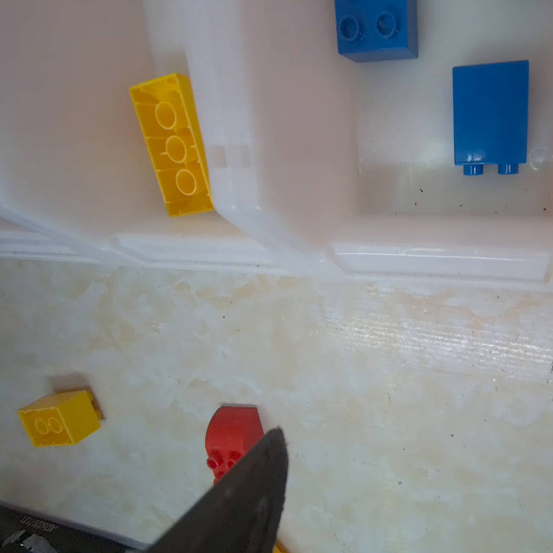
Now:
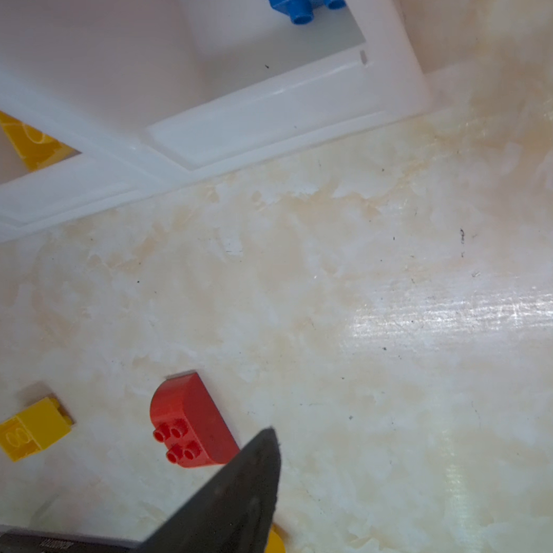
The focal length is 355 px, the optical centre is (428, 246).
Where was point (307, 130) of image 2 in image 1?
[470, 280]
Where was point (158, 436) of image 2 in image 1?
[210, 462]
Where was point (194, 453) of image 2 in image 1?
hidden
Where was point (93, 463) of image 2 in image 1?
[110, 459]
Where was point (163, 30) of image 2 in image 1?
[343, 143]
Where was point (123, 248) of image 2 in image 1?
[218, 284]
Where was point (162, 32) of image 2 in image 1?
[342, 146]
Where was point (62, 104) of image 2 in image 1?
[290, 233]
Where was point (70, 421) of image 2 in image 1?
[100, 417]
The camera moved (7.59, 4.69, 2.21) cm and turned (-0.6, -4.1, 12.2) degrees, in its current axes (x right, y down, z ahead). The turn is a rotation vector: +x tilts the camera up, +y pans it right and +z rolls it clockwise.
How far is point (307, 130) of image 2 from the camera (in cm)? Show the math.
Same point in image 1: (470, 280)
Lens distortion: small, but non-square pixels can throw off triangulation
Depth ~ 13.0 cm
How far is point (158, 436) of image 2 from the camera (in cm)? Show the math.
Same point in image 1: (210, 462)
Lens distortion: small, but non-square pixels can throw off triangulation
Depth ~ 23.0 cm
